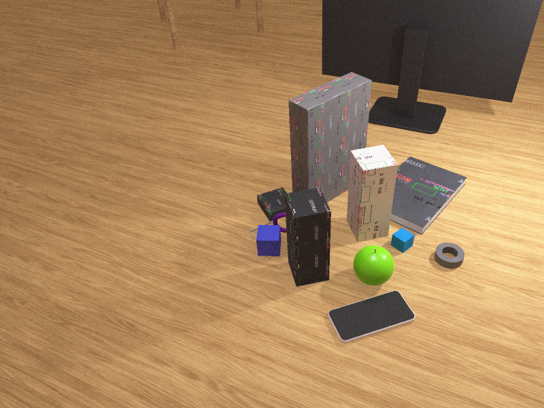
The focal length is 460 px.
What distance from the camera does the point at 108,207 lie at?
3.926 feet

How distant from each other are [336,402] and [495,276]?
0.43 m

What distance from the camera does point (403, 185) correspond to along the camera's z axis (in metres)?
1.15

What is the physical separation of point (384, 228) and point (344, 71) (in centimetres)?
62.7

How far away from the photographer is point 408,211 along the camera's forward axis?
107.8 centimetres

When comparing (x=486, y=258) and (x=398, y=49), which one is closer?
(x=486, y=258)

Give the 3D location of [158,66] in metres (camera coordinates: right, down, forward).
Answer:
(-0.454, -0.549, 1.855)

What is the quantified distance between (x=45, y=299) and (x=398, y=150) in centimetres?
96.6

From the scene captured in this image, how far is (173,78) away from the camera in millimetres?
1764

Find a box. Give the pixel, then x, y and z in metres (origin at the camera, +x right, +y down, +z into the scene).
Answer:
[328,133], at (0.126, -0.156, 1.026)

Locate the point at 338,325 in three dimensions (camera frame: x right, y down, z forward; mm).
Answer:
(125, 229, 872)

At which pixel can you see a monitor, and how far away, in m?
(428, 51), 1.296 m

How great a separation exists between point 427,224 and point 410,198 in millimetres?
87

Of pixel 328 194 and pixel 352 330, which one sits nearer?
pixel 352 330

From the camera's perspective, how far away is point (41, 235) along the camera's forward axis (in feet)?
3.70

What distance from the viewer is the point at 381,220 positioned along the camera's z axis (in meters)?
1.02

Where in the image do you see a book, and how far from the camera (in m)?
(422, 193), 1.125 m

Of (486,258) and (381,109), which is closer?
(486,258)

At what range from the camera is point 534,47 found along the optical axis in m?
1.77

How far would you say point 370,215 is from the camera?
1000mm
